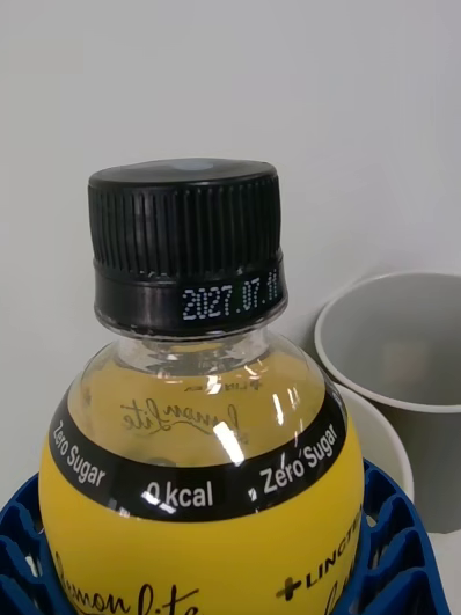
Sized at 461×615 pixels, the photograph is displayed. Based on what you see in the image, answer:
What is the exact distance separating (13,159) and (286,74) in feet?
0.76

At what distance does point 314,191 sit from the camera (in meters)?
0.43

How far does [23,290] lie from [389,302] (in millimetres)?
398

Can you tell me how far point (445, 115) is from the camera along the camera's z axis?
493 mm

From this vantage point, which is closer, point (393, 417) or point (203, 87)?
point (203, 87)

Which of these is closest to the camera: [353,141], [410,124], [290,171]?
[290,171]

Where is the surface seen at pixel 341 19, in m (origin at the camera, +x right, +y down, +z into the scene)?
(0.095, -0.249, 0.388)

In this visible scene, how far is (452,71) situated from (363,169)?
0.14 metres

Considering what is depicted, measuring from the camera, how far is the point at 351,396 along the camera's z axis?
15.65 inches

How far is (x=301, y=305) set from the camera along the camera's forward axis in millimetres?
477

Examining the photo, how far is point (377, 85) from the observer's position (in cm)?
43.2

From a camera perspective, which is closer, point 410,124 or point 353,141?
point 353,141

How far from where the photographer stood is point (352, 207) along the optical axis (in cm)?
46.9

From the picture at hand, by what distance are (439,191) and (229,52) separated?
1.047 ft

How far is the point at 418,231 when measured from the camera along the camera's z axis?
544 mm

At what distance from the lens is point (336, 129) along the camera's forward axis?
42.3 centimetres

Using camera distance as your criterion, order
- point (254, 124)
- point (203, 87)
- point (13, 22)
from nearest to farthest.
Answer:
point (13, 22)
point (203, 87)
point (254, 124)

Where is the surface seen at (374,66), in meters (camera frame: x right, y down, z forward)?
(0.134, -0.225, 0.423)

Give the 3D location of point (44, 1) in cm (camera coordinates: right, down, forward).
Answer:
(-11.6, -19.2, 27.4)

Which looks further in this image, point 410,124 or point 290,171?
point 410,124

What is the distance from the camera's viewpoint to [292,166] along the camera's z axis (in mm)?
408

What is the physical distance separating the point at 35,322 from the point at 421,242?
44.6 cm

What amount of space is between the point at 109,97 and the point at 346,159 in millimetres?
240
